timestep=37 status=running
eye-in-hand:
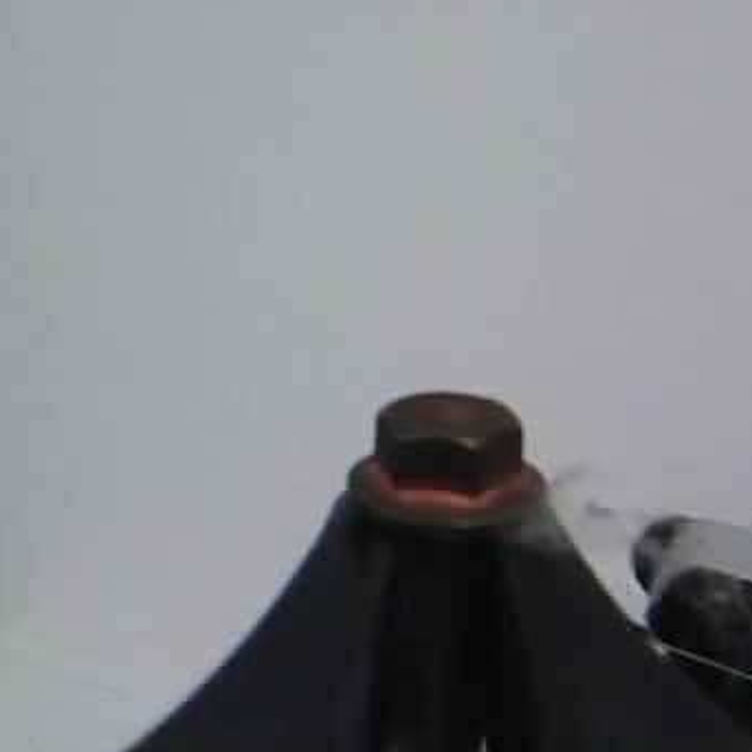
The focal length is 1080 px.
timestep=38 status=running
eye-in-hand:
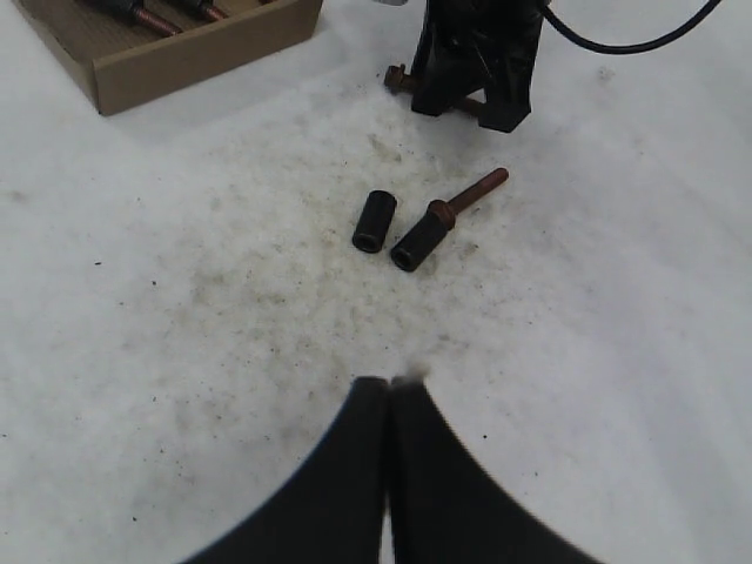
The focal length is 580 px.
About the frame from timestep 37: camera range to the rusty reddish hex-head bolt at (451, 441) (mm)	103
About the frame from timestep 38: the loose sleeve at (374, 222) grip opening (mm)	18
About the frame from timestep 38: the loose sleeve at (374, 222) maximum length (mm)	37
